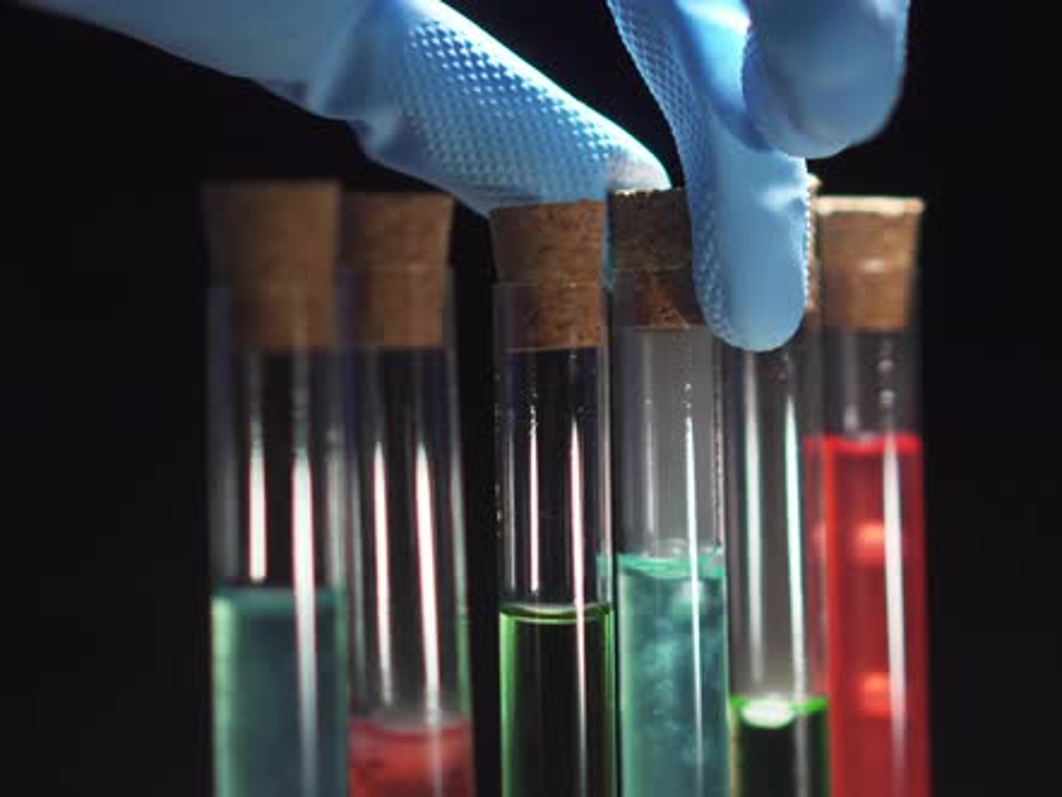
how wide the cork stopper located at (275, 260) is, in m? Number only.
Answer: 0.017
